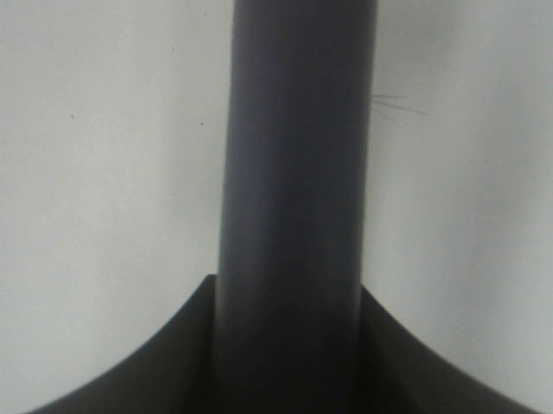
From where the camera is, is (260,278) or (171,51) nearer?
(260,278)

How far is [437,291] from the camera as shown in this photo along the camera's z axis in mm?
228

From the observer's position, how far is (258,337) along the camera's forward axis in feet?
0.33

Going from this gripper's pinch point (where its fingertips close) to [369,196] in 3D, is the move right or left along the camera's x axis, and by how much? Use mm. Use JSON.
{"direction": "right", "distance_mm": 46}

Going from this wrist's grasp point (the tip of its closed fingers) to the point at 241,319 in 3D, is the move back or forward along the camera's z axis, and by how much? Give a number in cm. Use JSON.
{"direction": "back", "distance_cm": 1.8}

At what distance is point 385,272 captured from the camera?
0.22m

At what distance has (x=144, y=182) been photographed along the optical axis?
199mm

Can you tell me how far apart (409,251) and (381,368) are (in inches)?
6.02

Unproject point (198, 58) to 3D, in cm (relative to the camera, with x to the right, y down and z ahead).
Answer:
(-3.5, -5.9, 19.1)

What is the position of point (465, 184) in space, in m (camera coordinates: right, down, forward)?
(0.094, -0.004, 0.217)

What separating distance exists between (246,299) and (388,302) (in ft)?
0.47

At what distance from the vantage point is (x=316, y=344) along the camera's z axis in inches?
3.93

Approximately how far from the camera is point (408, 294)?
22.6 centimetres

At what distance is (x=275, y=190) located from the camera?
0.10 m

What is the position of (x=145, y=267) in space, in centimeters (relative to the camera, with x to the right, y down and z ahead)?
(-6.3, 3.6, 20.7)

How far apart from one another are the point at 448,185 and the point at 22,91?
20.0 centimetres

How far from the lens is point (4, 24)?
0.18 metres

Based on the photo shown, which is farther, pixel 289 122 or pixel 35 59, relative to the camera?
pixel 35 59

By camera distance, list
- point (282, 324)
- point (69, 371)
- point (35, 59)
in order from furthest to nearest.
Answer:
1. point (69, 371)
2. point (35, 59)
3. point (282, 324)

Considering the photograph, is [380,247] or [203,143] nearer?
[203,143]

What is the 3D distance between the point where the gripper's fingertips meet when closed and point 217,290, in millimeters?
23

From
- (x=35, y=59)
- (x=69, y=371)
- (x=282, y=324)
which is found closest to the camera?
(x=282, y=324)

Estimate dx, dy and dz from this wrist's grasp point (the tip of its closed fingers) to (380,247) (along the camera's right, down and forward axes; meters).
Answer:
(0.052, -0.003, 0.099)

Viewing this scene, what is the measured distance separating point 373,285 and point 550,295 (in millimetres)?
99

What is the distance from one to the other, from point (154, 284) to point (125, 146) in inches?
2.64

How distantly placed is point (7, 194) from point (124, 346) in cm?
8.9

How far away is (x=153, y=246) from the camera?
0.20 metres
